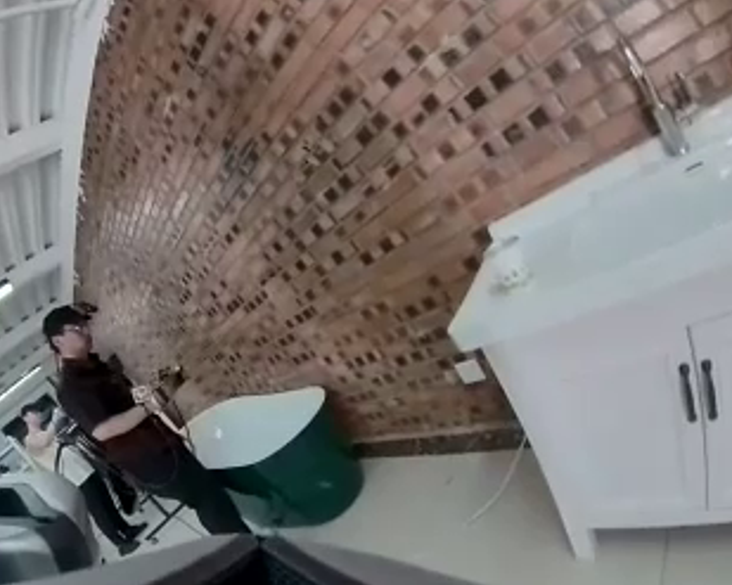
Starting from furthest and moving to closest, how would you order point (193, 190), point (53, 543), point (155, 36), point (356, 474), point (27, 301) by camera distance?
point (27, 301) > point (356, 474) > point (193, 190) > point (155, 36) > point (53, 543)

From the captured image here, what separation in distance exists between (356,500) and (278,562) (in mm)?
1749

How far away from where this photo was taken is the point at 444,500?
131.8cm

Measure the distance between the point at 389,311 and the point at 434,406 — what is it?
18.16 inches

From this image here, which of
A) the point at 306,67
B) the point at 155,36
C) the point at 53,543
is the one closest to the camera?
the point at 53,543

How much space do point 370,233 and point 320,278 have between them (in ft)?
1.002

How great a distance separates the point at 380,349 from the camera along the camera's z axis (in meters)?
1.466

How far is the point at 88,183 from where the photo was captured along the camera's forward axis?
1.844 meters

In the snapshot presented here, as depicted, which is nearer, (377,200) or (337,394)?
(377,200)

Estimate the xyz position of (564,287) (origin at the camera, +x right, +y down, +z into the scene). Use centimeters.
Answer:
(31.2, -1.4, 56.7)

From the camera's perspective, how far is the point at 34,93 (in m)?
1.476

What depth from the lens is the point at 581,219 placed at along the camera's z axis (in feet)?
2.620

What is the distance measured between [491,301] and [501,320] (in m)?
0.081

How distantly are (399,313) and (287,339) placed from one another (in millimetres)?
639

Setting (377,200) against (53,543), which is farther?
(377,200)

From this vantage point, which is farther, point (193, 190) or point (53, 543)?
point (193, 190)

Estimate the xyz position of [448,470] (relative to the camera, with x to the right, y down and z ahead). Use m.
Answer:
(0.386, 0.742, 1.462)

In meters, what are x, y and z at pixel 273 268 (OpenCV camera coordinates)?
(-0.389, -0.108, 1.518)

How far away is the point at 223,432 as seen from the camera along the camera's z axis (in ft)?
6.536

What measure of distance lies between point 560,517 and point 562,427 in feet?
1.885

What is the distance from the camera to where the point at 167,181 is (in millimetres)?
1531

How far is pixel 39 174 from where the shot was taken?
6.599 ft

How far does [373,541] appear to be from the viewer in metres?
1.290
